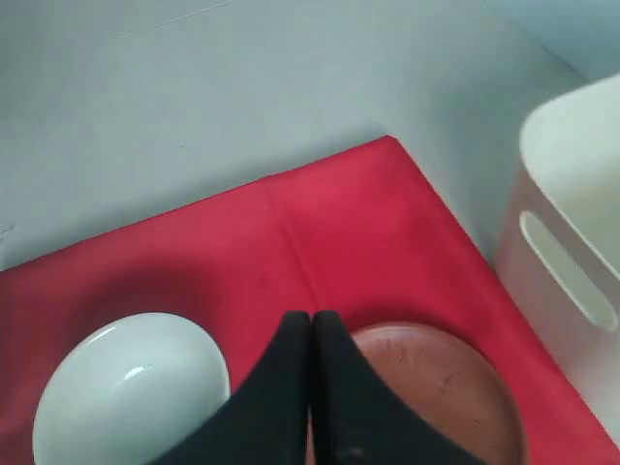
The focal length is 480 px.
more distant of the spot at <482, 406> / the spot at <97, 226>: The spot at <97, 226>.
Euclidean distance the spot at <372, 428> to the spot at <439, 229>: 36.5 centimetres.
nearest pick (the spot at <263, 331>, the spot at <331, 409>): The spot at <331, 409>.
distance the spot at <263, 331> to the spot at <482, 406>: 16.9 centimetres.
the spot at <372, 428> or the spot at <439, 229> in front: The spot at <372, 428>.
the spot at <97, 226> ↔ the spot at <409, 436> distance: 46.2 centimetres.
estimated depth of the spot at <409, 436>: 6.7 centimetres.
